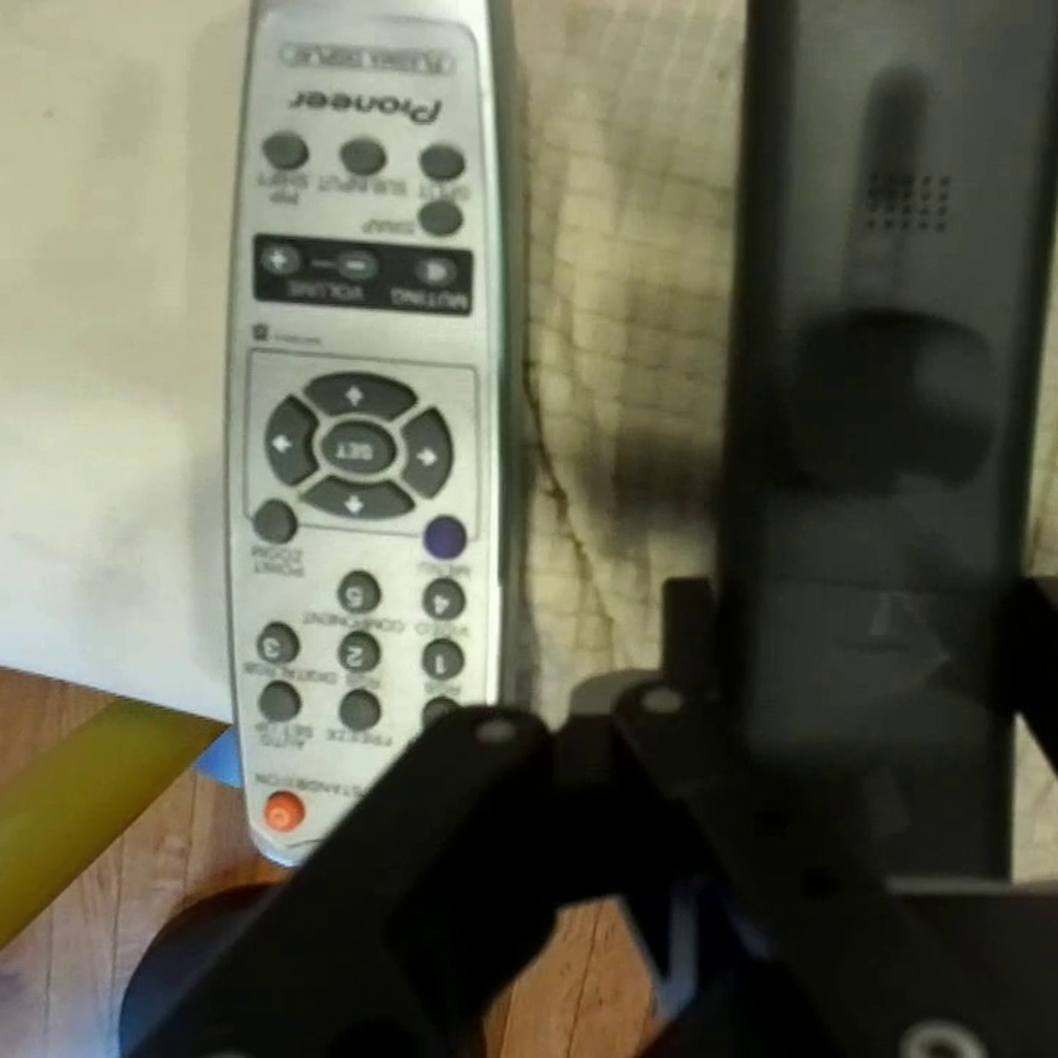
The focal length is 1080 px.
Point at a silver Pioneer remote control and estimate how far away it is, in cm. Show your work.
Pixel: (362, 366)
Opposite edges: (228, 432), (519, 432)
Apparent span = 519 − 228 = 291 px
Real span ≈ 4.8 cm
Distance from the camera = focal length × real span ÷ apparent span = 1080 × 4.8 ÷ 291 = 17.8 cm
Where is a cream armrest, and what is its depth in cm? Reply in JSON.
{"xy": [9, 398], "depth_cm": 20.2}
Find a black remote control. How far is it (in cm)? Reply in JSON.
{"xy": [891, 515], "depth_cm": 16.7}
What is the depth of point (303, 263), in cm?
17.1
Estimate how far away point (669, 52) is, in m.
0.195
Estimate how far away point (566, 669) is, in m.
0.203
